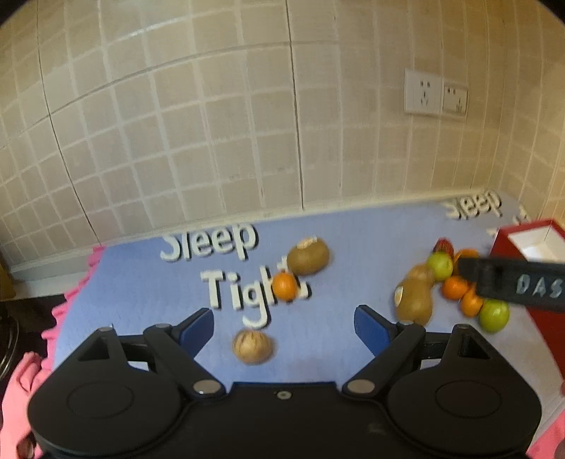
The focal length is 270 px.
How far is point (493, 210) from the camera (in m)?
0.466
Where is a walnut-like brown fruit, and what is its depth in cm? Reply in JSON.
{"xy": [253, 346], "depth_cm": 27.8}
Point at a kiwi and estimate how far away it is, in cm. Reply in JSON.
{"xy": [308, 257], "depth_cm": 38.2}
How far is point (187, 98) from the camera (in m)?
0.356
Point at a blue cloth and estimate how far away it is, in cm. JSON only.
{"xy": [335, 233], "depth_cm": 46.7}
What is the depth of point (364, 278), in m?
0.385
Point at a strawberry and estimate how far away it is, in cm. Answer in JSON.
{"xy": [444, 244], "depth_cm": 38.5}
